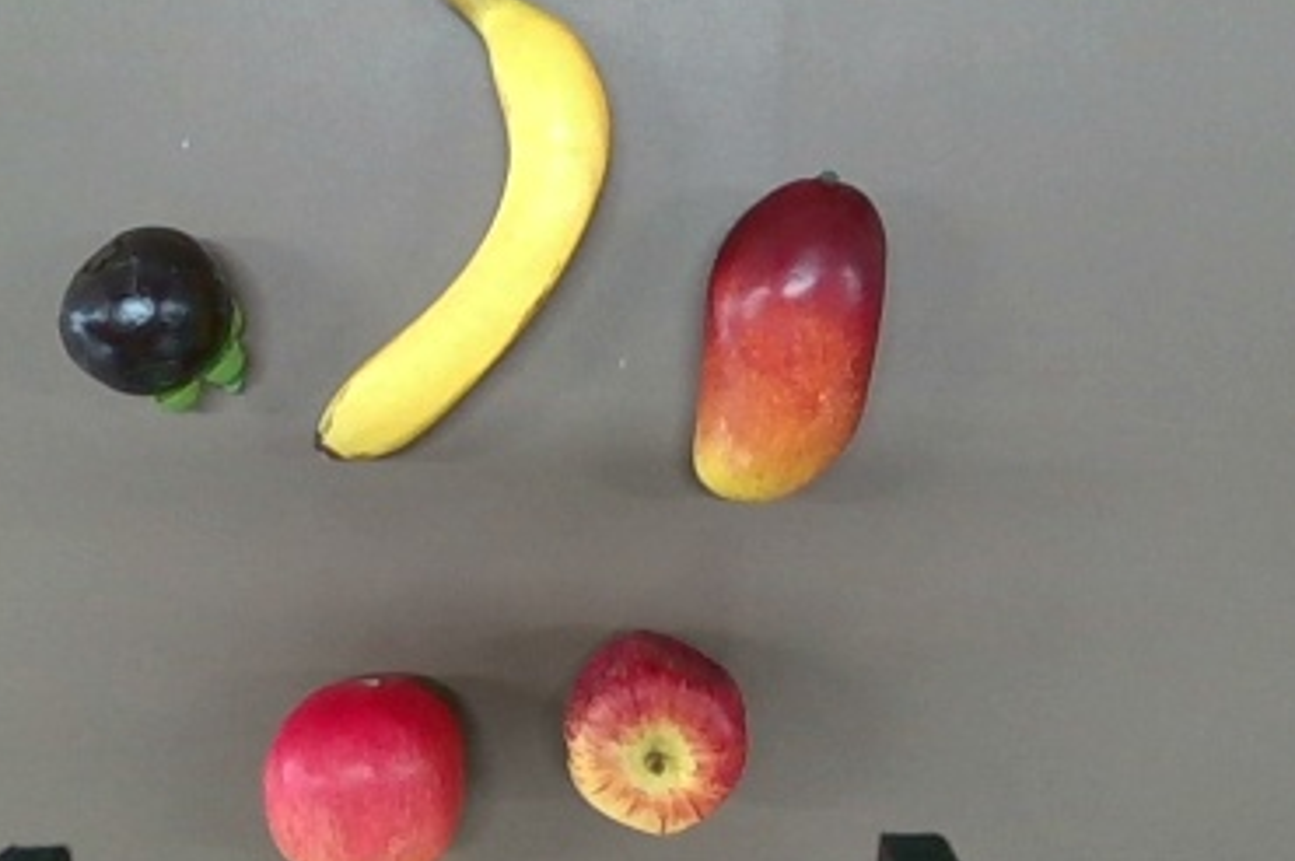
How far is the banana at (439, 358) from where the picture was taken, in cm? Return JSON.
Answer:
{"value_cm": 49.9}
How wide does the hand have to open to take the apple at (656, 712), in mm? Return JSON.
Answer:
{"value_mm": 69}
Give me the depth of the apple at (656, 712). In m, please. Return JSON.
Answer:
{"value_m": 0.489}
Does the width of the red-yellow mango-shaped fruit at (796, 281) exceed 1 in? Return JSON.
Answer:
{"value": true}
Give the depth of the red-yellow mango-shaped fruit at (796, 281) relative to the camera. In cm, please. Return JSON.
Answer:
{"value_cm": 46.9}
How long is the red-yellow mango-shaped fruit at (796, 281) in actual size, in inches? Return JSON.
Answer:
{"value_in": 4.5}
